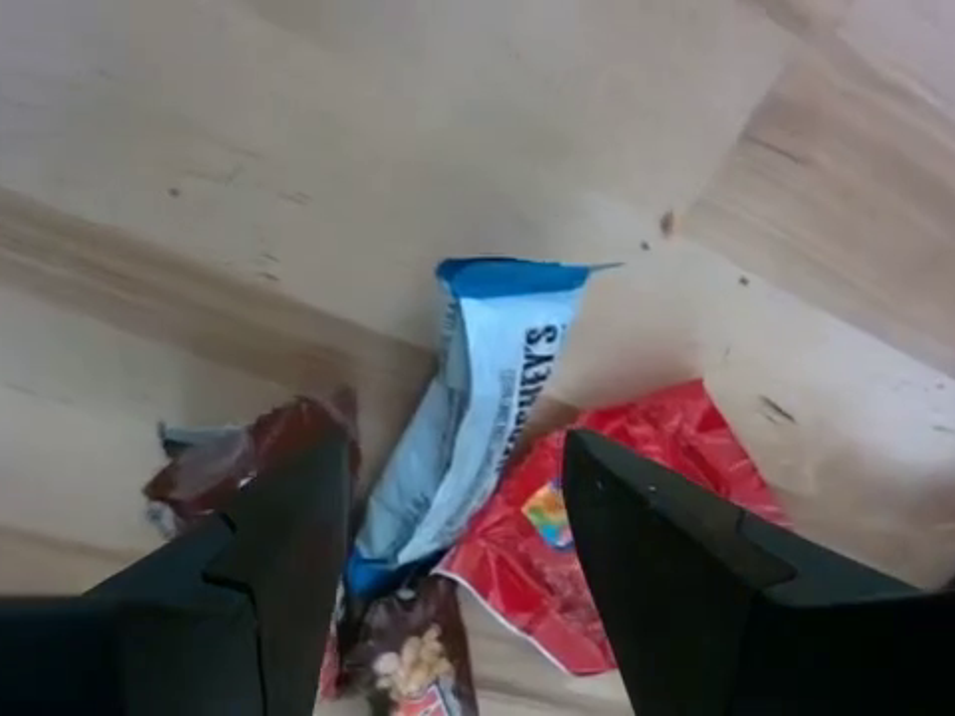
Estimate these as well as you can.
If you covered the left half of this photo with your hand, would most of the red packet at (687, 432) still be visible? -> Yes
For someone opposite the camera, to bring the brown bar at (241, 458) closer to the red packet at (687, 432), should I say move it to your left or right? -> Left
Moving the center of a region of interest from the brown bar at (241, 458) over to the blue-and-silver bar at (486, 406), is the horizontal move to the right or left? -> Right
